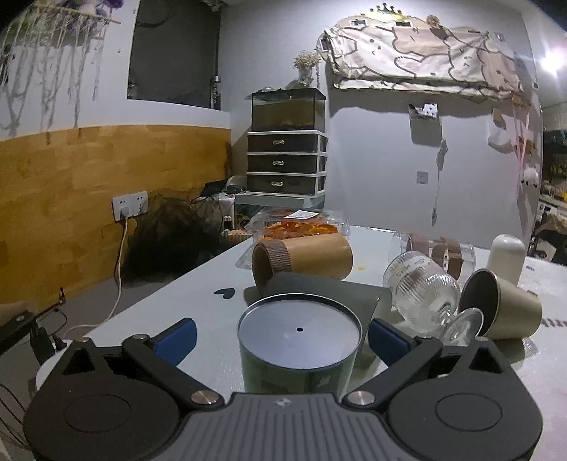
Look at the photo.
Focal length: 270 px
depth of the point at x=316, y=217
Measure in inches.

Maybe 17.8 in.

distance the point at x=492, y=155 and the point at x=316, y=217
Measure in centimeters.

The distance is about 107.1 cm.

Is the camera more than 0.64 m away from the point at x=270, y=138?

Yes

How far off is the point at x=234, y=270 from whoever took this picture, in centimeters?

41.6 cm from the camera.

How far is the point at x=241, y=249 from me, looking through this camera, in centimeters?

I'd estimate 50.1 cm.

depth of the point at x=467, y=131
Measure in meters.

About 0.879 m.

